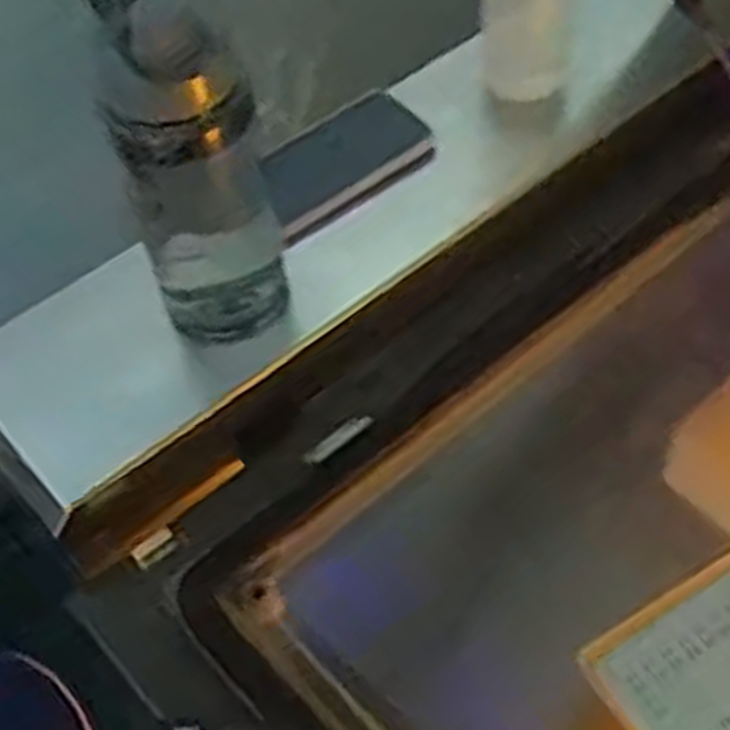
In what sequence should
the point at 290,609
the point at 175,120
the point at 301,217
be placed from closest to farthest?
the point at 175,120
the point at 290,609
the point at 301,217

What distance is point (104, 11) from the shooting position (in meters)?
0.620

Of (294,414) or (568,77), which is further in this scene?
(568,77)

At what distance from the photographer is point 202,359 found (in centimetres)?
74.6

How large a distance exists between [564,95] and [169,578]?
0.478 meters

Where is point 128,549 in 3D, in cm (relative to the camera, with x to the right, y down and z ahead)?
(-15.1, 11.8, 72.6)

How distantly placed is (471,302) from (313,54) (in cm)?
24.9

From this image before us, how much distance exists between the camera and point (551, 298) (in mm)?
809

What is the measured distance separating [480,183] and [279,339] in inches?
8.21

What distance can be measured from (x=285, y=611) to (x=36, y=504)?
0.547ft

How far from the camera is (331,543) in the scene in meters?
0.717

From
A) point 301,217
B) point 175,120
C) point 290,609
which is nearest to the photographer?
point 175,120

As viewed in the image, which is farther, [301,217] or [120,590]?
[301,217]

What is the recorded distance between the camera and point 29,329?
77.4cm

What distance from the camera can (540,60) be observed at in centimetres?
87.2

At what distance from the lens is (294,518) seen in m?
0.731

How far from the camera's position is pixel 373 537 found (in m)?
0.719

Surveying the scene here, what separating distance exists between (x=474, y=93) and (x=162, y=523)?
41.1 cm

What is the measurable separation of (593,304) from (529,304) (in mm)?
49

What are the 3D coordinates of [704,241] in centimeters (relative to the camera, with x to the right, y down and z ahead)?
(26.1, -9.5, 83.1)

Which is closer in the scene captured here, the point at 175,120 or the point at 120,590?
the point at 175,120

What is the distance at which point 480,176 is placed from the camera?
835 mm

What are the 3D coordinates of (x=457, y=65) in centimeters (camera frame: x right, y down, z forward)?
(7.5, -24.4, 88.7)
